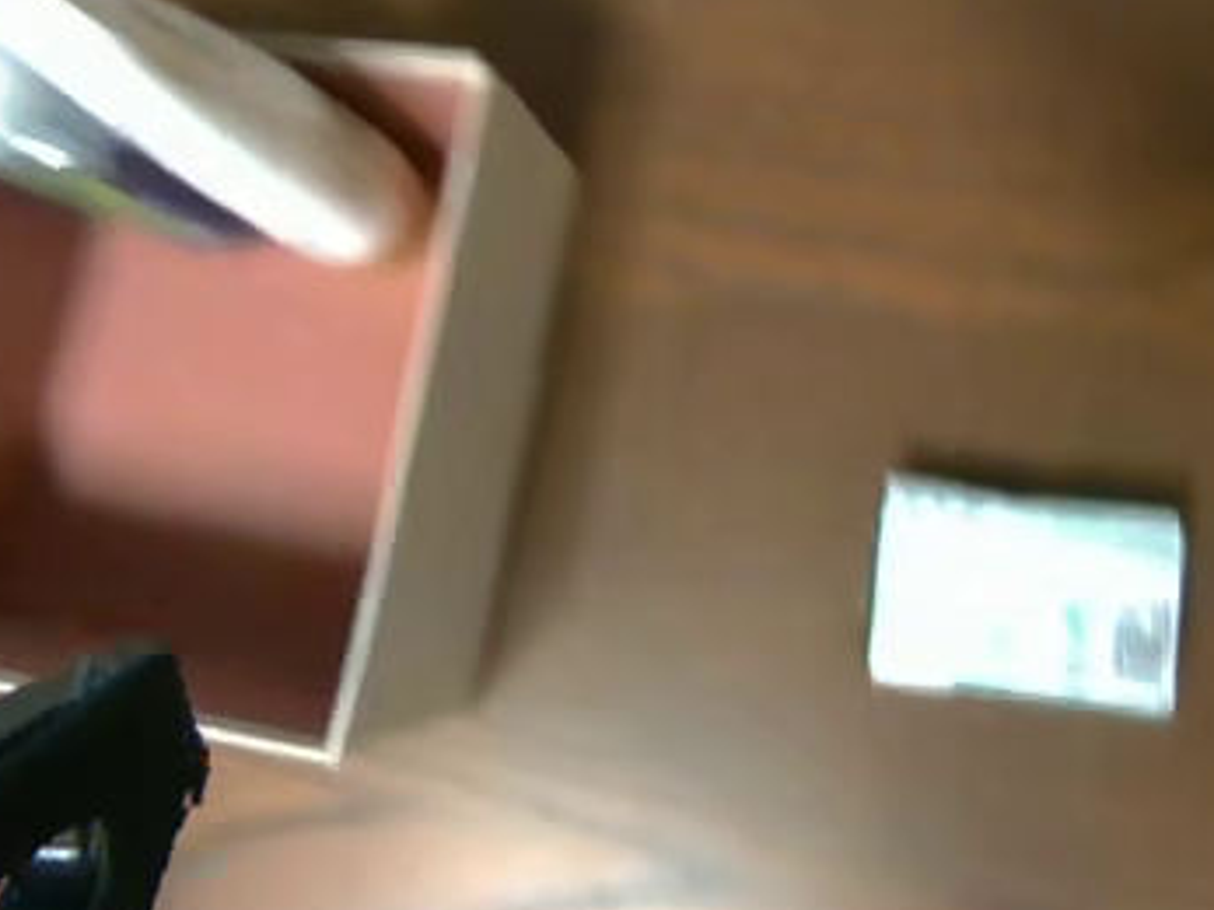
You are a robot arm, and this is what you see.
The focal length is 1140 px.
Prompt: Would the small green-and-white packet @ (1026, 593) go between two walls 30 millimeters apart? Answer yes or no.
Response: No.

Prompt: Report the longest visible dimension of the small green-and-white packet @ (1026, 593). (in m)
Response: 0.085 meters.

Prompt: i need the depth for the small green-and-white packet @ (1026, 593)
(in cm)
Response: 32.7 centimeters.

